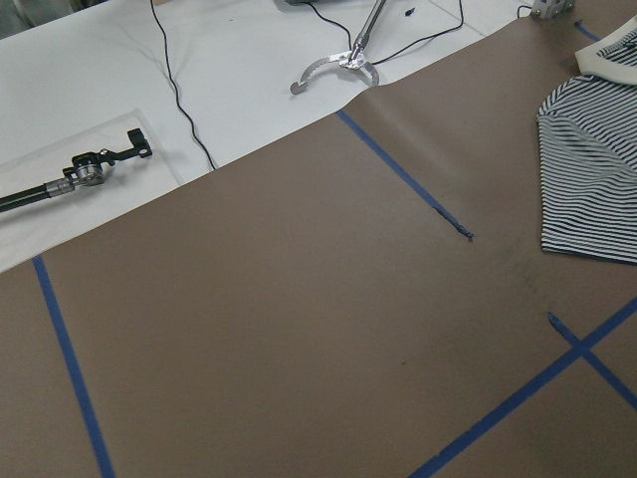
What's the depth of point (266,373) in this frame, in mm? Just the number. 430
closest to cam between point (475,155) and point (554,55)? point (475,155)
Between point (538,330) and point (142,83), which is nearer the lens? point (538,330)
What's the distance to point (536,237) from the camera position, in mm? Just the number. 498
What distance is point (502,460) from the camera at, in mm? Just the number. 380
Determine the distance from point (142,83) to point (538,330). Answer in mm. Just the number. 759
